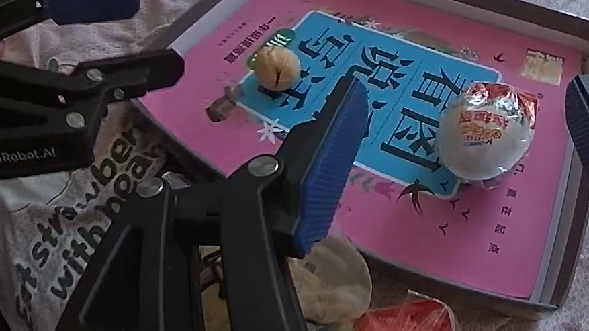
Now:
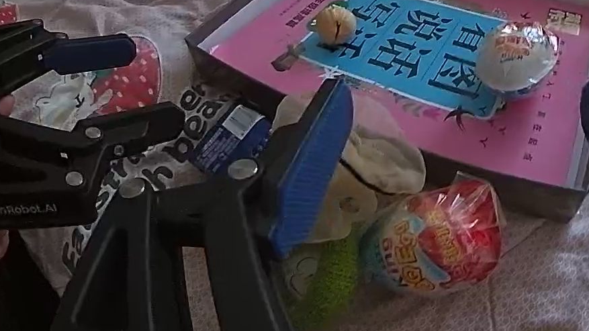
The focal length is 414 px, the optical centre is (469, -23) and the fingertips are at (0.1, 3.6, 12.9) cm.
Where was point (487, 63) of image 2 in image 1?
[449, 140]
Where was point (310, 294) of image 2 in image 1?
out of view
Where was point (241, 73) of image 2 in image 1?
[164, 129]
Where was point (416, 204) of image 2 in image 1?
[362, 325]
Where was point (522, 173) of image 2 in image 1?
[484, 286]
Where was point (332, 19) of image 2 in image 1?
[271, 64]
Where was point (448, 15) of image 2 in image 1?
[409, 55]
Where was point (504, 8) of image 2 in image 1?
[475, 47]
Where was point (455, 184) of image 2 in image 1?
[406, 304]
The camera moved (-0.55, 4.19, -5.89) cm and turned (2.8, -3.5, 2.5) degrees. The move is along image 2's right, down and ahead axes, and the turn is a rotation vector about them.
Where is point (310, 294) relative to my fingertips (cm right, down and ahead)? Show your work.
Same point in image 1: out of view, so can't triangulate
Estimated depth: about 13.7 cm
Right of the camera: about -7.3 cm
Down from the camera: about 14.5 cm
From the fingertips = (right, down, depth) - fingertips = (-7.3, 14.5, 13.7) - (0.1, 3.6, 12.9) = (-7.4, 10.9, 0.8) cm
Would the fingertips close on that exact spot? no
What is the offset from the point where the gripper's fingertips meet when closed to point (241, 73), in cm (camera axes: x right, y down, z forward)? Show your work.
Same point in image 1: (164, 129)
Lens distortion: too large to triangulate
Estimated depth: about 24.2 cm
Right of the camera: about -15.3 cm
Down from the camera: about 6.4 cm
From the fingertips = (right, down, depth) - fingertips = (-15.3, 6.4, 24.2) - (0.1, 3.6, 12.9) = (-15.4, 2.8, 11.3) cm
Would the fingertips close on that exact spot? no
